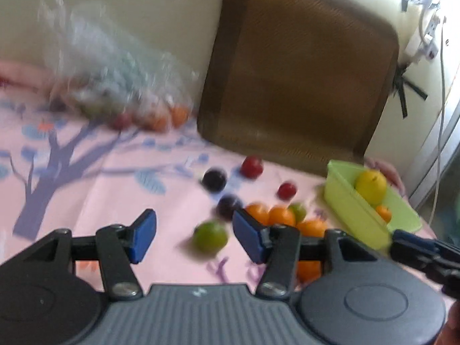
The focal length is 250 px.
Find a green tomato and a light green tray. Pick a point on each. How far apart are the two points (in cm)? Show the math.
Green tomato: pixel (210, 236), depth ~ 20.7 cm
Light green tray: pixel (354, 212), depth ~ 29.4 cm
Gap across the image ~ 20.7 cm
Depth gap = 29.4 - 20.7 = 8.7 cm
Total distance = sqrt(gap across the image**2 + depth gap**2) = sqrt(20.7**2 + 8.7**2) = 22.5 cm
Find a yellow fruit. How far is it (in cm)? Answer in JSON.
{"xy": [371, 185], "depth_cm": 36.2}
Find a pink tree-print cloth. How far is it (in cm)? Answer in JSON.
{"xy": [14, 171], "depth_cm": 20.7}
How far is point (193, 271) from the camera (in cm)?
19.5
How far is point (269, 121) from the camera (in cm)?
44.9
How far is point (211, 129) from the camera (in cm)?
43.6
